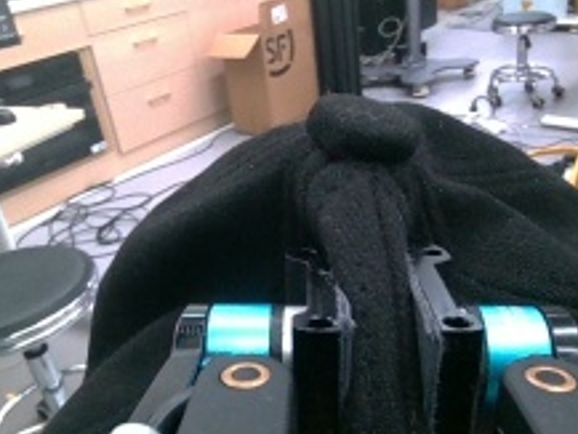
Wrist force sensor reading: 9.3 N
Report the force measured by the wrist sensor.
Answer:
The wrist sensor measures a force of 9.3 N.
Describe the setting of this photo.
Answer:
It looks like a cluttered lab or workshop with a grey floor and wooden cabinets.
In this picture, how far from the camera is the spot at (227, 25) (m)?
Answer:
3.16
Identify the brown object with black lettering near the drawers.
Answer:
It is a cardboard box with an open flap.
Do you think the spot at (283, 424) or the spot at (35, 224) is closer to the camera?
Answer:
spot at (283, 424)
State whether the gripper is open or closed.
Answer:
Partly open, gripping dark fabric
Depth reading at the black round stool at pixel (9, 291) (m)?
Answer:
1.07
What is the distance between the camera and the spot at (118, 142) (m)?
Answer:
2.82
